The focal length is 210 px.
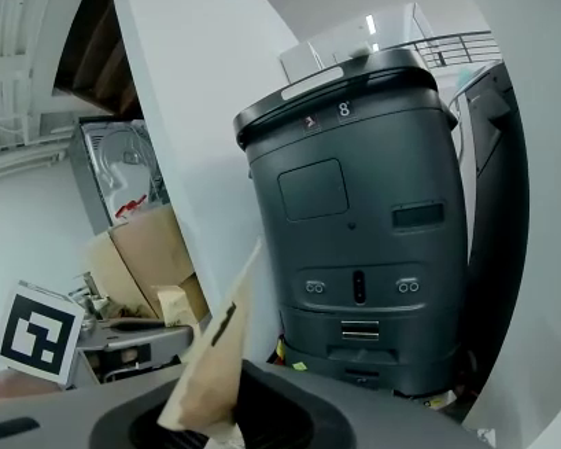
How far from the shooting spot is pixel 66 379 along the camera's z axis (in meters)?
0.072

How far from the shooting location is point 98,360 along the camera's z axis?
10.3 centimetres

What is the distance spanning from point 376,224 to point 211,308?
58.9 centimetres

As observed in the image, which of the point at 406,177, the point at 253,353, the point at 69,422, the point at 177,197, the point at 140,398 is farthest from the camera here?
the point at 253,353

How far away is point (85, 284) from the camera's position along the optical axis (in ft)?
2.315

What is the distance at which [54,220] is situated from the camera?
1679 mm

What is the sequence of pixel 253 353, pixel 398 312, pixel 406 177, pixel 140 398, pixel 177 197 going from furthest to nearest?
pixel 253 353, pixel 177 197, pixel 398 312, pixel 406 177, pixel 140 398

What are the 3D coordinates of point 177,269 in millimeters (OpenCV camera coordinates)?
(-337, 146, 613)

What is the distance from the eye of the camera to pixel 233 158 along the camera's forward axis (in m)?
0.802

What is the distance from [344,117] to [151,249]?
622 millimetres

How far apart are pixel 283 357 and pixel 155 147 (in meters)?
0.923

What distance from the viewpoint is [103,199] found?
0.997 metres

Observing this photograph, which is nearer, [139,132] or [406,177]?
[406,177]

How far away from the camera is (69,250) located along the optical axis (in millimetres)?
1789

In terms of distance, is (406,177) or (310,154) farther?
(310,154)

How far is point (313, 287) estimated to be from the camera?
1.837ft

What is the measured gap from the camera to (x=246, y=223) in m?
0.808

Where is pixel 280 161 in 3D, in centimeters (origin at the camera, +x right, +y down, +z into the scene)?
(0.3, -15.7, 52.2)

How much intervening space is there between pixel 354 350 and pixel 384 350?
0.296 feet

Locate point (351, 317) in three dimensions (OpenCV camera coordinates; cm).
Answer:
(20.1, 24.2, 52.8)

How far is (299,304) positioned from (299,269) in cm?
11.3

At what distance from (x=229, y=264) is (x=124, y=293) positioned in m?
0.407

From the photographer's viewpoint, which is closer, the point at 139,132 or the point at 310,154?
the point at 310,154
